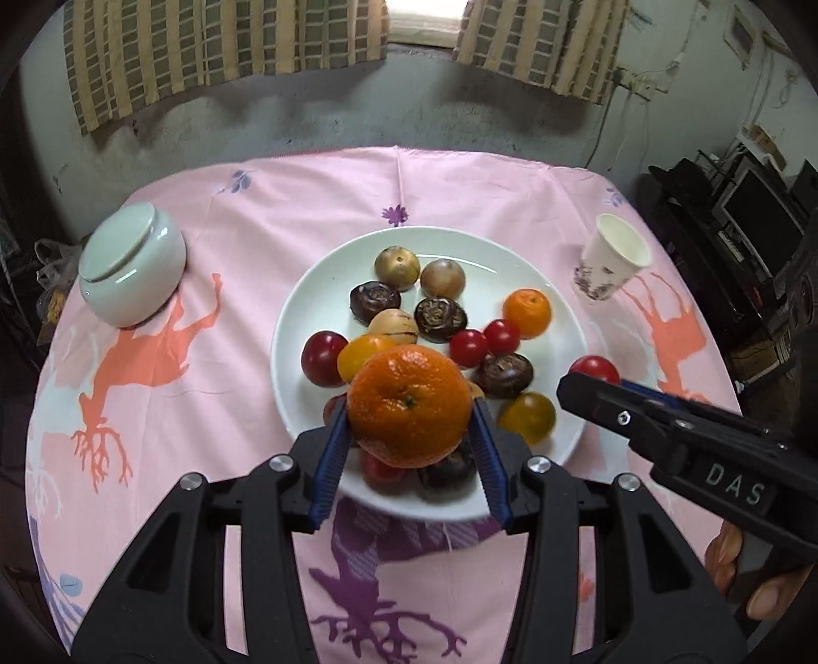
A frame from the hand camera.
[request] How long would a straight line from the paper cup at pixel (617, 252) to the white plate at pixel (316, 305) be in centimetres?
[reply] 27.6 centimetres
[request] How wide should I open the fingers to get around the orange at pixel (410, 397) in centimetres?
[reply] 4.3 centimetres
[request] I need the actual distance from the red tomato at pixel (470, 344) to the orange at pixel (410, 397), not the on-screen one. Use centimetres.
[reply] 14.3 centimetres
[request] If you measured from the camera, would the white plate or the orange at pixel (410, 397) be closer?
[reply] the orange
